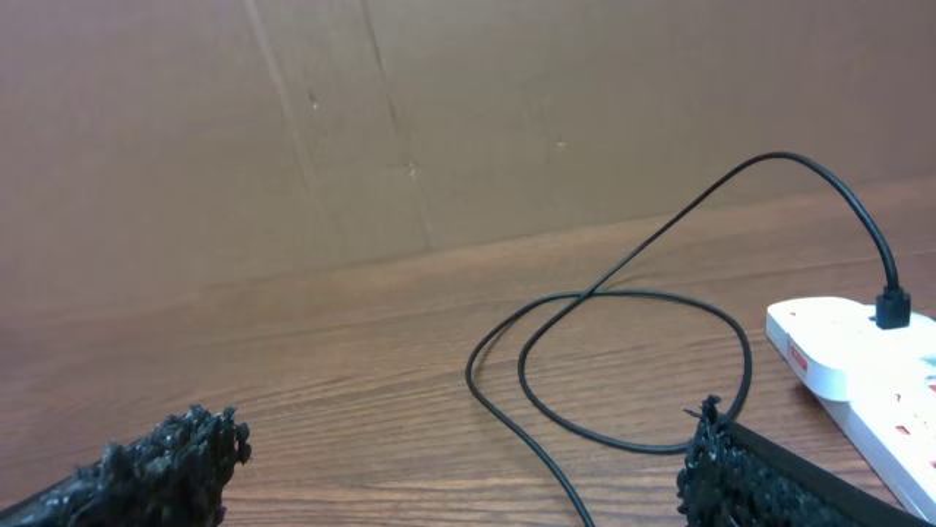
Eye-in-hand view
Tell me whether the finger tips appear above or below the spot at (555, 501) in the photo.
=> above
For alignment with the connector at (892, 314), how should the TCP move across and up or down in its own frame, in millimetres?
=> 232 mm to the right, 61 mm down
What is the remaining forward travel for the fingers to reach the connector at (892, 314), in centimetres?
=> about 15.1 cm
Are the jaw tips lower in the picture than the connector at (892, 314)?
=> yes
